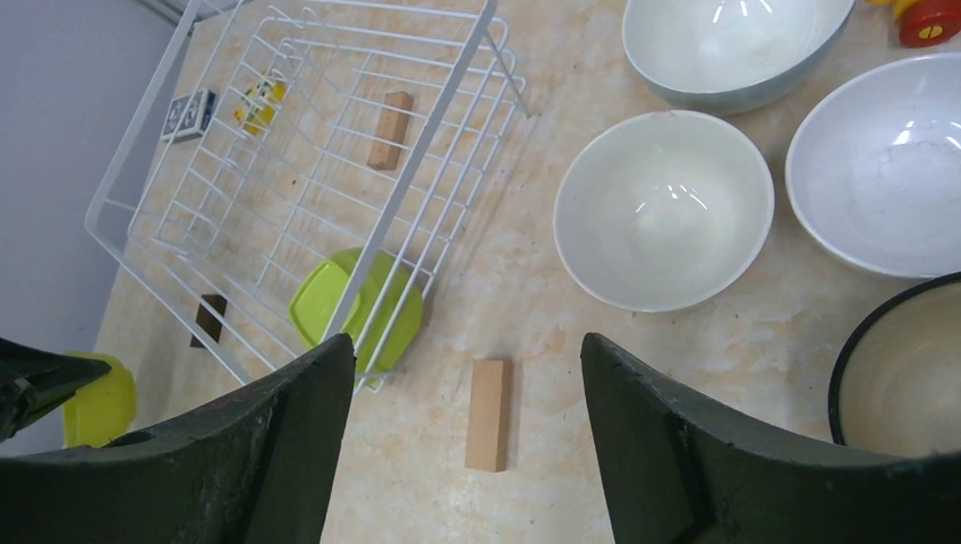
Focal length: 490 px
Suppose another picture is butted against this photo's right edge. Is the beige bowl at pixel (895, 379) nearer that shared border than the opposite edge?
Answer: Yes.
Starting from the centre of the picture, which direction leads toward the beige bowl at pixel (895, 379), right or left?
Answer: Right.
Sorting detections by x ascending, would the white bowl at pixel (665, 195) come after or before an object sitting exactly at the image centre?
Answer: After.
